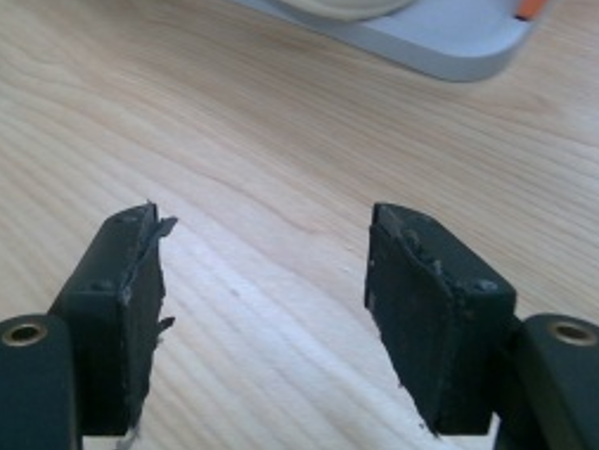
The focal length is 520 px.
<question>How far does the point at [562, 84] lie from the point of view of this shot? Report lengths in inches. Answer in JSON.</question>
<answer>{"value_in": 8.3}</answer>
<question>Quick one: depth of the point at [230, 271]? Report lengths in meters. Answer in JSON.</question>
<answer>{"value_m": 0.173}</answer>
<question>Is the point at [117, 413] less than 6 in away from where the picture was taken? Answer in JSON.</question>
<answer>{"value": true}</answer>
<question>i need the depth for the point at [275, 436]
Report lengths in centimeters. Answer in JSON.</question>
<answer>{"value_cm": 14.6}</answer>
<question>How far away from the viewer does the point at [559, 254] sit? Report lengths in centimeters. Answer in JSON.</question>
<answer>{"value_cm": 17.4}</answer>
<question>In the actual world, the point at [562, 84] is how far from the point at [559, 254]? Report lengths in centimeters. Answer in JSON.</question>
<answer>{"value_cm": 7.5}</answer>
